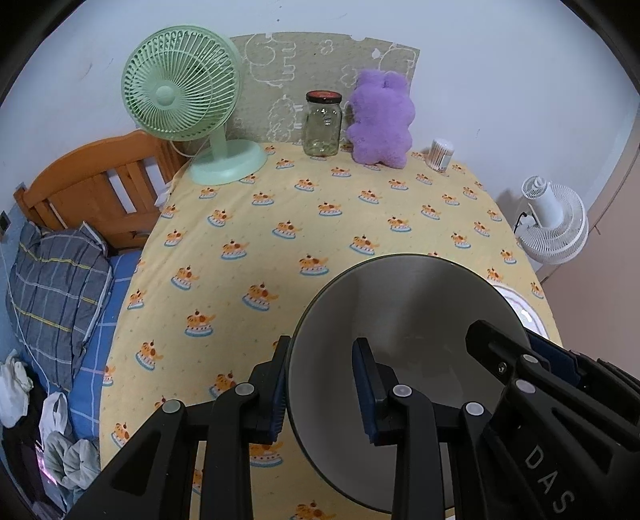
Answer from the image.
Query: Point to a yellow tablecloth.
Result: [320, 224]
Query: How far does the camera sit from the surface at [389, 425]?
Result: 65 millimetres
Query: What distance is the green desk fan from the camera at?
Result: 237 millimetres
